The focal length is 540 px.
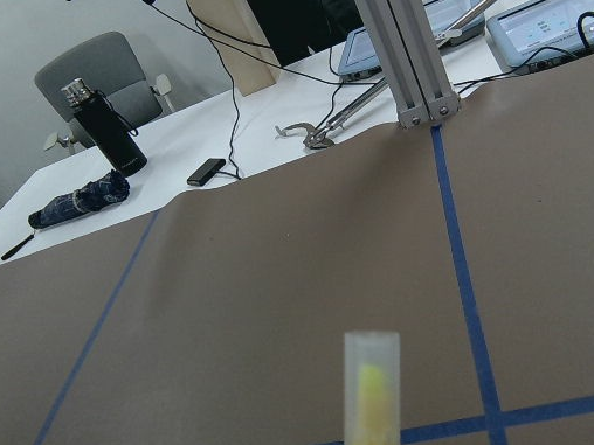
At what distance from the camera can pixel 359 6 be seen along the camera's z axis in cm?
53.1

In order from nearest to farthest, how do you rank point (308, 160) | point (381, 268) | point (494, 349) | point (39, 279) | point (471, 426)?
point (471, 426), point (494, 349), point (381, 268), point (308, 160), point (39, 279)

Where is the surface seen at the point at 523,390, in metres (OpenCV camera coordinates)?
(0.139, 0.104, 0.329)

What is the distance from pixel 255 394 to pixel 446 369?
15.2 cm

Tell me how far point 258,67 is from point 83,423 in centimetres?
92.7

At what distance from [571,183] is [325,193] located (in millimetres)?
256

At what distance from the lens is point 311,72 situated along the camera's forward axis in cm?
120.9

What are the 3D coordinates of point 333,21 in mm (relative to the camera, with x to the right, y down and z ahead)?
(105, -572, 1509)

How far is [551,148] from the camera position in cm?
48.3

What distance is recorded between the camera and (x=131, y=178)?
122.2cm

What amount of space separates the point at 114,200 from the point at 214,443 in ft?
2.668

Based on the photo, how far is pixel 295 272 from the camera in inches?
20.53

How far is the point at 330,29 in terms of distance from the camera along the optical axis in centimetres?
151.1

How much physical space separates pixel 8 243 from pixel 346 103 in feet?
2.707

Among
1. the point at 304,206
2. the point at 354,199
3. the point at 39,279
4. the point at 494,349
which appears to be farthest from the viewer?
the point at 39,279

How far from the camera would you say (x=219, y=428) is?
1.384 ft

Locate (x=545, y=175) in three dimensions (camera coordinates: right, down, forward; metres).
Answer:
(0.217, -0.041, 0.459)

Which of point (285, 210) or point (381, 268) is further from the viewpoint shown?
point (285, 210)

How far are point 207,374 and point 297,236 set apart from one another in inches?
6.57

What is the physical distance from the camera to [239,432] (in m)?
0.409

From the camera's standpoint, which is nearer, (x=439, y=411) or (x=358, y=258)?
(x=439, y=411)

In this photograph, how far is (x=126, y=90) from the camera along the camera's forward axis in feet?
8.024

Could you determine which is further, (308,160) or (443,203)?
(308,160)
